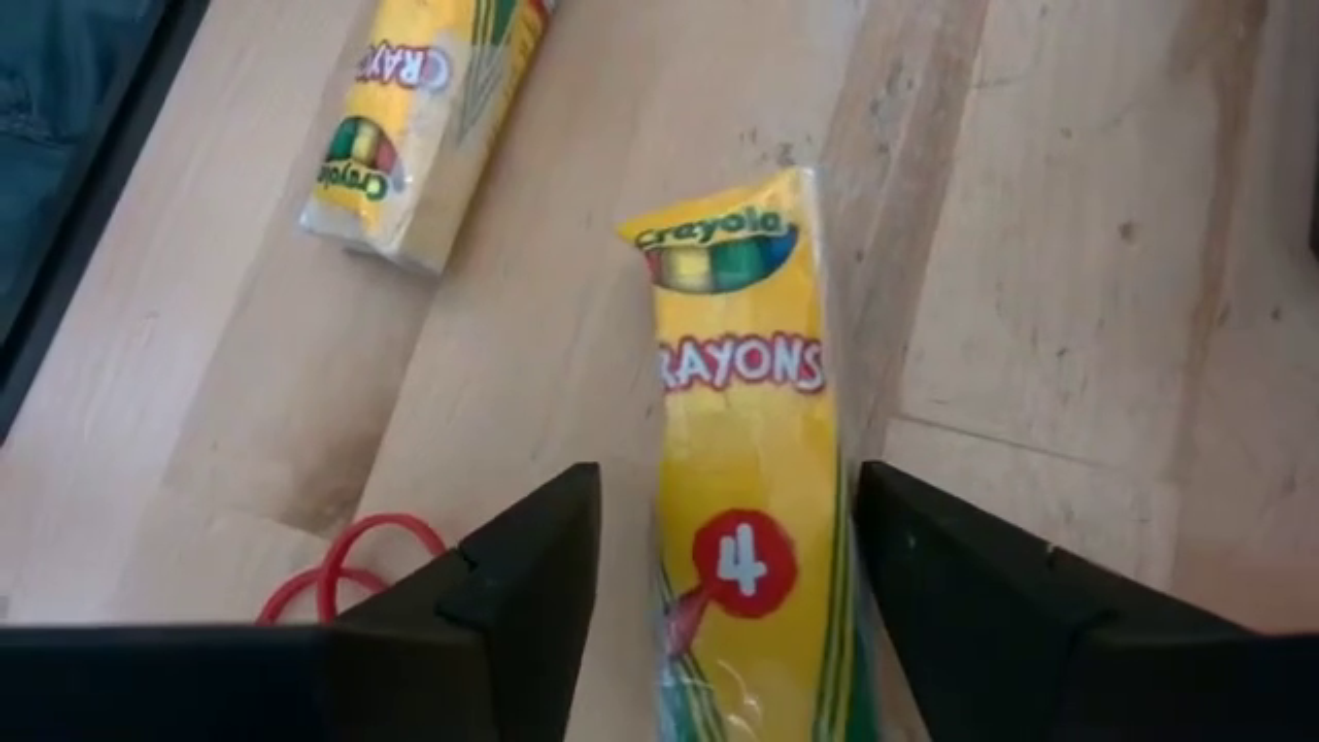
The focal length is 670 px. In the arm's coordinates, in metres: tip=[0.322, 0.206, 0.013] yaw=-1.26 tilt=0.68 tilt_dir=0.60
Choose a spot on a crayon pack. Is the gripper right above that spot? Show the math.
Crayon pack: at (749, 475)
Going straight down, the gripper lands at: (727, 486)
Error right in the picture ≈ 0.004 m
Error up in the picture ≈ 0.000 m
Picture right, in the arm's axes = (cos(yaw), sin(yaw)) = (cos(-1.26), sin(-1.26)) = (0.306, -0.952)
Picture up, in the arm's axes = (-sin(yaw), cos(yaw)) = (0.952, 0.306)
Move = error right * picture right + error up * picture up = 0.004 * (0.306, -0.952) + 0.000 * (0.952, 0.306) = (0.001, -0.004) m
Goal = tip + move = (0.322, 0.206) + (0.001, -0.004) = (0.323, 0.202) m
Length of the move = sqrt(0.001^2 + (-0.004)^2) = 0.004 m
Lined up (within 0.02 m)? 0.004 < 0.02, so yes
